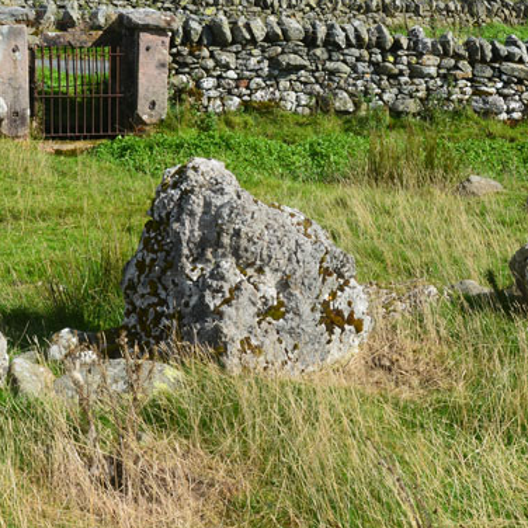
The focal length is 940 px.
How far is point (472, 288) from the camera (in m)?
7.359
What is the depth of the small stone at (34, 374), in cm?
532.4
